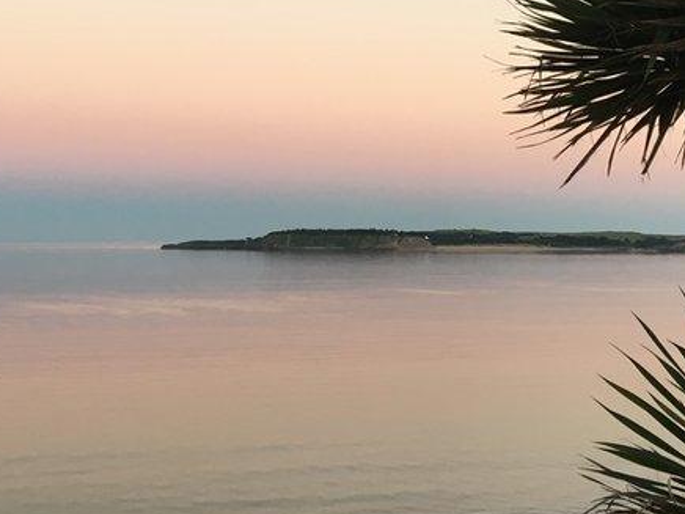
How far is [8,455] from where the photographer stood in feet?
64.3

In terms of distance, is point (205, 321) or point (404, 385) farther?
point (205, 321)

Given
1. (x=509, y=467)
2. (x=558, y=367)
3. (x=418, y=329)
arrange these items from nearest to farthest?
(x=509, y=467)
(x=558, y=367)
(x=418, y=329)

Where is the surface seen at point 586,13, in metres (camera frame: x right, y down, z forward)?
(1.36, -1.35, 6.55)

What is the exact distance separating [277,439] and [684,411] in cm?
1644

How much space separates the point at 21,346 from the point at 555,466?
87.0ft

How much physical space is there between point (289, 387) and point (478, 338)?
704 inches

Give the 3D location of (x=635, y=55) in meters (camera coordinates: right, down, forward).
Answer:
(1.50, -1.03, 6.04)

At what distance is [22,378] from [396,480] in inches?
655

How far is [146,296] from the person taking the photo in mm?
79197

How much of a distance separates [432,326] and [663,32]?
155ft

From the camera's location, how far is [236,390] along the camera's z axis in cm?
2901

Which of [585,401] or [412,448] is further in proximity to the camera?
[585,401]

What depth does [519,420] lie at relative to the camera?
24.4 meters

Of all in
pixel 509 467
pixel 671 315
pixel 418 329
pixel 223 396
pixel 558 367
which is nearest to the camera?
pixel 509 467

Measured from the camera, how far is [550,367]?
3572 centimetres

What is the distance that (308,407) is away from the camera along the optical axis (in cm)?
2578

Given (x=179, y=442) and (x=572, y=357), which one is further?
(x=572, y=357)

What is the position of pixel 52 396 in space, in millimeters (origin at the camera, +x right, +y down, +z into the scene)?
(-6668, 3210, 27442)

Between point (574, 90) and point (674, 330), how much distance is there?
44184 millimetres

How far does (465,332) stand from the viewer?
4953cm

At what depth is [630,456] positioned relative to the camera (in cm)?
531

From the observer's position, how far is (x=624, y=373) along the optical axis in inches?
1335
